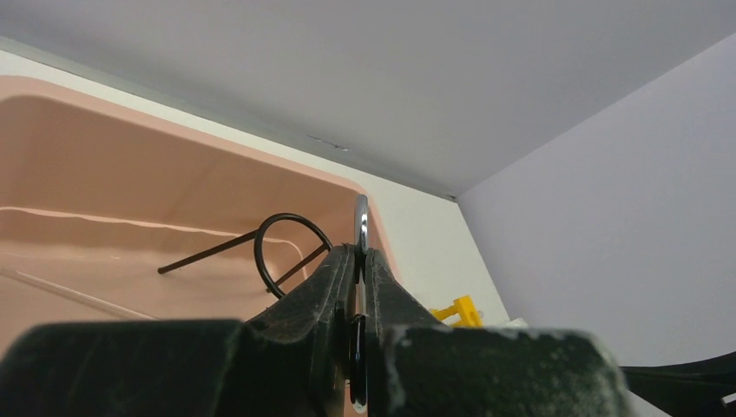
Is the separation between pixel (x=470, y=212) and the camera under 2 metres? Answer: Yes.
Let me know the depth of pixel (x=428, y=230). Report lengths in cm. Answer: Roughly 78.9 centimetres.
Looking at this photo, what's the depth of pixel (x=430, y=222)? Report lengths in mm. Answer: Roughly 814 millimetres.
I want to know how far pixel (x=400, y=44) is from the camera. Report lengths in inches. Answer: Roughly 20.4 inches.
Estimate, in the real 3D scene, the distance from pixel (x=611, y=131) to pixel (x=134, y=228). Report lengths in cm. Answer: Roughly 92.9 centimetres.
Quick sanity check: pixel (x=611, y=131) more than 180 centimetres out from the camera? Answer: No.
